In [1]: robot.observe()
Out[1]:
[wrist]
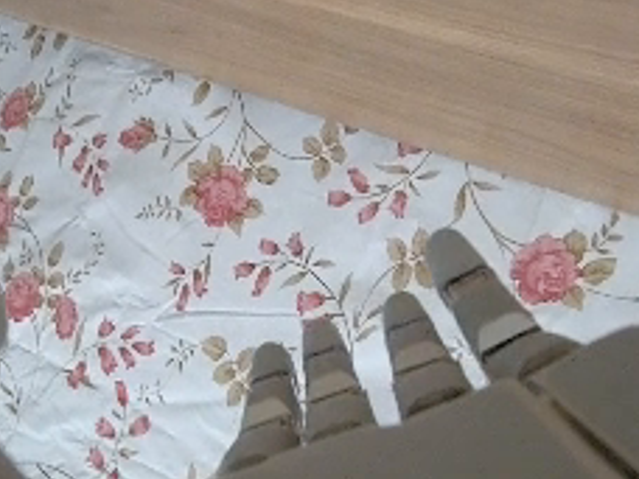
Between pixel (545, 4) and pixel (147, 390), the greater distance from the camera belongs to pixel (147, 390).
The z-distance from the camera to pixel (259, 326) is 547 mm.
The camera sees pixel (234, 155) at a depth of 601 mm.
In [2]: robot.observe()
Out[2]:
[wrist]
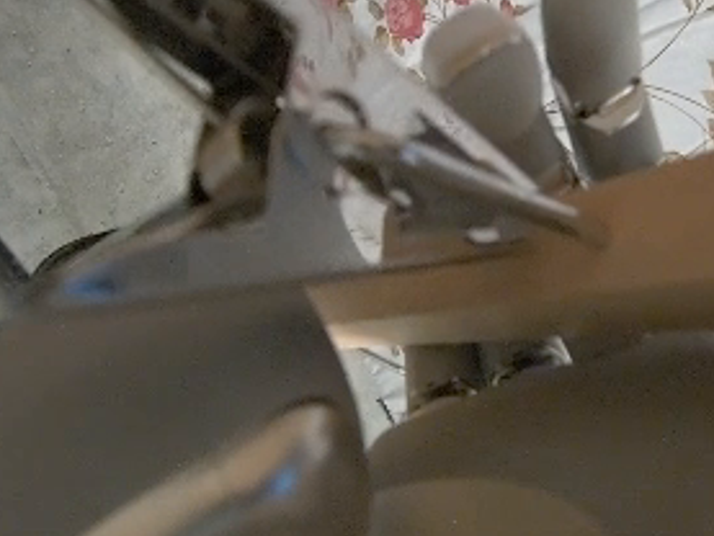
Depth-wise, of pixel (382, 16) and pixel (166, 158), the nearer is pixel (382, 16).
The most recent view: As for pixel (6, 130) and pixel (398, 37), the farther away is pixel (6, 130).
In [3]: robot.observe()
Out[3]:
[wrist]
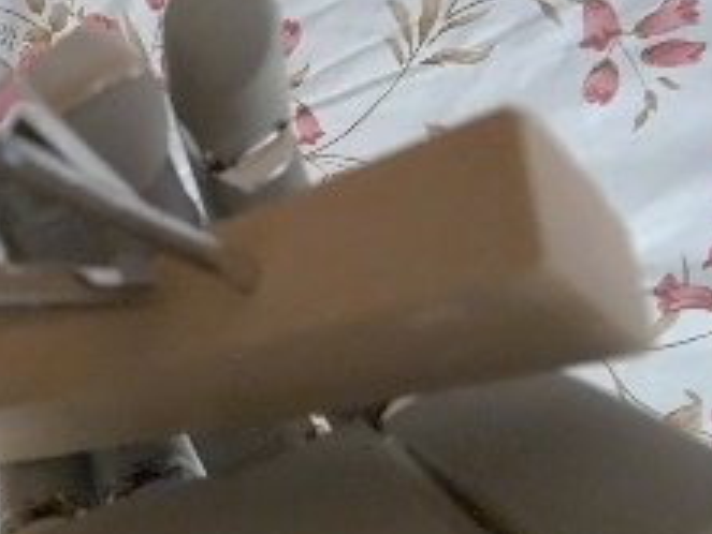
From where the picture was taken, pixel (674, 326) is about 530 mm away.
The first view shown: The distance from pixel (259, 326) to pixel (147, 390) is 124 mm.
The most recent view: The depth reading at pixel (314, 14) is 495 mm.
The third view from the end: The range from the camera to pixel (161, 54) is 607 mm.
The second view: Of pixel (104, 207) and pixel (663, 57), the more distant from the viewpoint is pixel (104, 207).
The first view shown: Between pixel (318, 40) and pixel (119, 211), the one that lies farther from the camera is pixel (119, 211).
